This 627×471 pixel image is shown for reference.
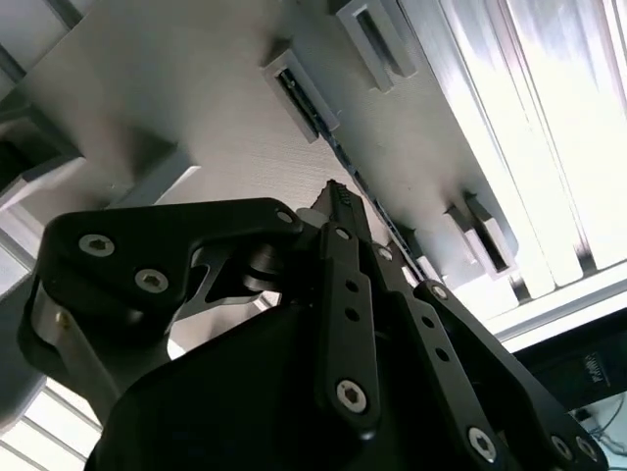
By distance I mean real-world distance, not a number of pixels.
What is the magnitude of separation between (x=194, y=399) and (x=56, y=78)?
0.178 metres

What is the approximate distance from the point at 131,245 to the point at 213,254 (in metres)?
0.021

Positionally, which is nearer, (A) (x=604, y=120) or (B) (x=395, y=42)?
(B) (x=395, y=42)

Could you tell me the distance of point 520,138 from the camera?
7.46 inches

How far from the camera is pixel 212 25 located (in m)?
0.163

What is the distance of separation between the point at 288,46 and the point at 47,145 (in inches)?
4.71

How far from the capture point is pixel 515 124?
0.186m

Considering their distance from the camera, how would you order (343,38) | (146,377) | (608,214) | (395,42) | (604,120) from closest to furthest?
1. (146,377)
2. (395,42)
3. (343,38)
4. (604,120)
5. (608,214)

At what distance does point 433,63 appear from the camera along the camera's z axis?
0.173 metres

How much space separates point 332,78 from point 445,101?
5.3 centimetres

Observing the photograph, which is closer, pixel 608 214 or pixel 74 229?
pixel 74 229

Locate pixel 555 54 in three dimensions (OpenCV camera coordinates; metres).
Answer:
(0.109, -0.079, 0.171)

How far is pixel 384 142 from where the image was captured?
0.609 feet

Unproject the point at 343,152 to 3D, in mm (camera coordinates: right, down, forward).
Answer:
(14, -36, 174)

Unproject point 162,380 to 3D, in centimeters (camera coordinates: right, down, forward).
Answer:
(-2.4, 2.3, 6.1)

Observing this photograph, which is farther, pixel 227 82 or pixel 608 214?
pixel 608 214

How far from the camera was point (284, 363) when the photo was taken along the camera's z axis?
0.075m

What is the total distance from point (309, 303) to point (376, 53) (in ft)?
0.338

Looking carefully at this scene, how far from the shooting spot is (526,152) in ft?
0.633

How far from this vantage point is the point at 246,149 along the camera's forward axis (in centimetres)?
18.7

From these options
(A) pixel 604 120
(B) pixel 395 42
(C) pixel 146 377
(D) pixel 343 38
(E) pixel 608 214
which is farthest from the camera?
(E) pixel 608 214

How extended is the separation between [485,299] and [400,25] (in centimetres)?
16.4

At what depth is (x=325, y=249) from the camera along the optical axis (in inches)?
4.33
